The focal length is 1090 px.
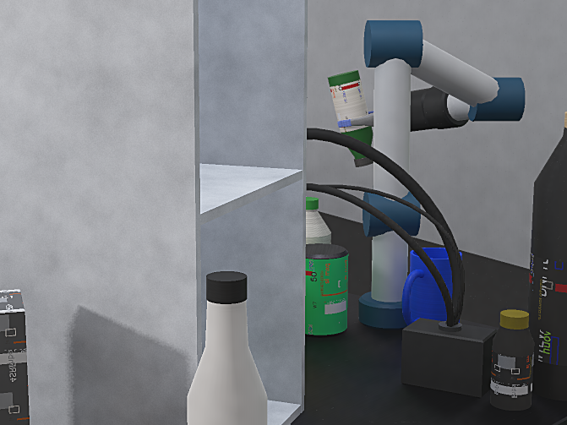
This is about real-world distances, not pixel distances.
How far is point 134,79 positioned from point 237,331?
0.726 ft

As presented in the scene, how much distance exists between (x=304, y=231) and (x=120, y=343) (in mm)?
277

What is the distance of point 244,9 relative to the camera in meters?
1.098

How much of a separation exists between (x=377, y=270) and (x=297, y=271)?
342mm

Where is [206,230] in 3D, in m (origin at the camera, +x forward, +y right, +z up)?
(1.157, -0.081, -0.019)

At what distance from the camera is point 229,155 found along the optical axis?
113.2 centimetres

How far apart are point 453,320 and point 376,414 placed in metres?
0.142

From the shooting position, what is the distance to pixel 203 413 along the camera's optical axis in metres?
0.794

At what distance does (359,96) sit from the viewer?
1.740m

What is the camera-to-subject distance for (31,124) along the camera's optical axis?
907mm

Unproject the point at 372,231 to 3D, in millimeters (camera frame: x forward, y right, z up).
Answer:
(1430, 116, -24)

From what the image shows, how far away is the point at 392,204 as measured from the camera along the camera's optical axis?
1.424 metres

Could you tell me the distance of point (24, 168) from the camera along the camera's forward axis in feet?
3.008

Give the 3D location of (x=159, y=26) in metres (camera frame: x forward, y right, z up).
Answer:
(0.850, -0.097, 0.145)

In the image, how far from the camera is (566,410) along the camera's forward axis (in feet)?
3.832

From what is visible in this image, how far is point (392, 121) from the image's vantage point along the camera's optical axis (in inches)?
55.66

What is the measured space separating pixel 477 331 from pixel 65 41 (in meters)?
0.583

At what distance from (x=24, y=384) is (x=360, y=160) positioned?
0.992 metres

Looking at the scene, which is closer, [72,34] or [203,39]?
[72,34]
